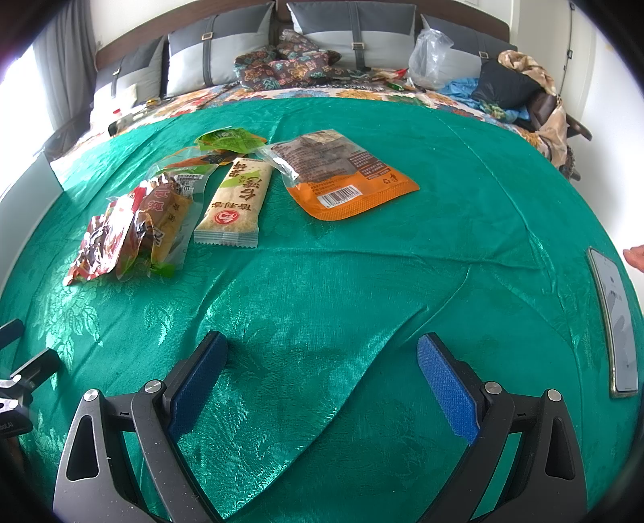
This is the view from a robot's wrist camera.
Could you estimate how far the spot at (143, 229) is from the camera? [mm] 125 mm, roughly.
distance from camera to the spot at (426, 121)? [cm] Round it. It's roughly 29 cm from the lens.
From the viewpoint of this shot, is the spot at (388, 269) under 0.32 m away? yes
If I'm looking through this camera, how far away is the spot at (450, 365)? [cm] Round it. Roughly 8 cm.
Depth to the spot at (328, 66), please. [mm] About 590 mm from the camera.
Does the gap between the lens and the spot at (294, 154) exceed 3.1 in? yes
